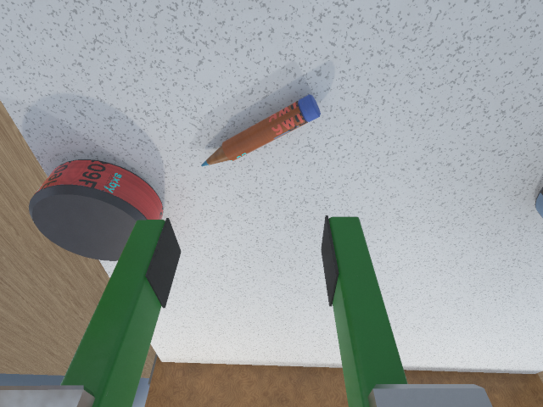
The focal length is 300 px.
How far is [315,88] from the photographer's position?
17.6 centimetres

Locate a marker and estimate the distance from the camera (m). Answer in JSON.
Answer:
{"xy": [266, 131], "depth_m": 0.182}

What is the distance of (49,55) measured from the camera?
164 millimetres

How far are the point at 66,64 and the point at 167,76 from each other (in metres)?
0.06

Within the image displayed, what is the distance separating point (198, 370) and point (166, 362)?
0.06 metres

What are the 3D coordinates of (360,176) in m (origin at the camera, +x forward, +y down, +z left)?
(0.225, -0.020, -0.066)

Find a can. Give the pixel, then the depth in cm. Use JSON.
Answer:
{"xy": [92, 207], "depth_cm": 20.1}

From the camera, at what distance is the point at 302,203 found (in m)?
0.25

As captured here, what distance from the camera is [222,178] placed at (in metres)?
0.23

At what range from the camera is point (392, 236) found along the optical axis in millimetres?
277

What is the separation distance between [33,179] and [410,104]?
177.2 centimetres

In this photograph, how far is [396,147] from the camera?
0.21 m

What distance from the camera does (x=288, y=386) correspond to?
0.55 m

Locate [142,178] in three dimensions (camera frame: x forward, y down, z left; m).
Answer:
(0.229, -0.019, 0.098)

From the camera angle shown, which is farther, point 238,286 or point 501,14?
point 238,286

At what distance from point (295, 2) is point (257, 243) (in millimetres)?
198

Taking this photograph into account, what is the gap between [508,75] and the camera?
16.9 cm

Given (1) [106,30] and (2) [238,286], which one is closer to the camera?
(1) [106,30]

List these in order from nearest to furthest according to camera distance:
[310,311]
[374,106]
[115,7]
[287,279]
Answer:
[115,7], [374,106], [287,279], [310,311]
